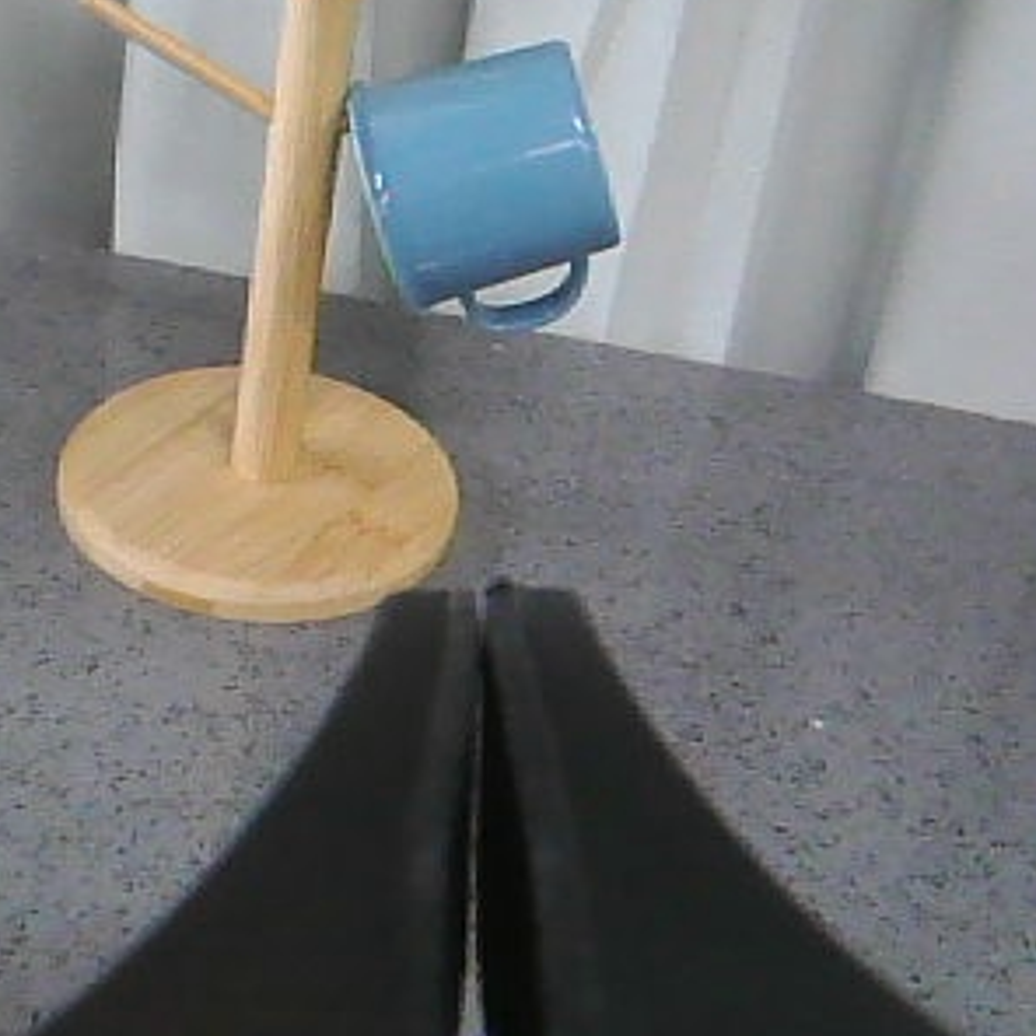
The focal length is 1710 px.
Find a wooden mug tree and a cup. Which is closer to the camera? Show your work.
Wooden mug tree: at (257, 488), depth ~ 55.6 cm
Cup: at (481, 162), depth ~ 48.9 cm
Depths: 48.9 < 55.6
Closer: cup
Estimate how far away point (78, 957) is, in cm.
40.3
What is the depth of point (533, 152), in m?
0.492
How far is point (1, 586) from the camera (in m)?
0.511
